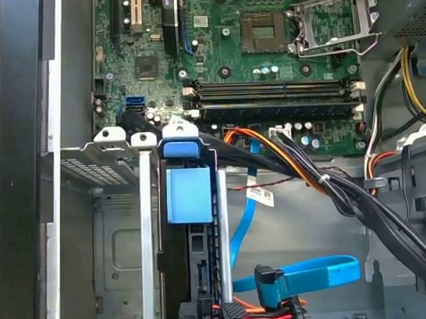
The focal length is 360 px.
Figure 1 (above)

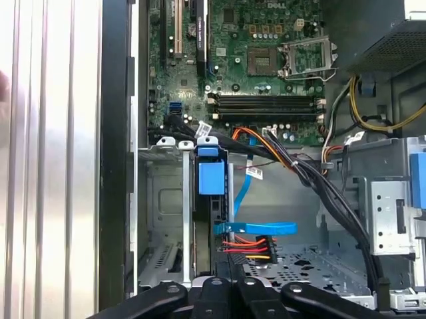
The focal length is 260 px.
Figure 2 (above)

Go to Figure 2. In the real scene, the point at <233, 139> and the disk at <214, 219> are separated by 10.6 cm, point to point.
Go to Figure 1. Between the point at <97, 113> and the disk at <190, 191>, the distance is 17.6 cm.
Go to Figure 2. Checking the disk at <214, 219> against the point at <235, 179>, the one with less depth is the disk at <214, 219>.
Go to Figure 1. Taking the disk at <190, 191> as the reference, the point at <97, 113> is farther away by 14.0 cm.
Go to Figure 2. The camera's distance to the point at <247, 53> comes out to 36.8 cm.
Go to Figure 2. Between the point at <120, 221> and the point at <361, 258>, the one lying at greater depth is the point at <361, 258>.
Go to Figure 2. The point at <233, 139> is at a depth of 29.4 cm.
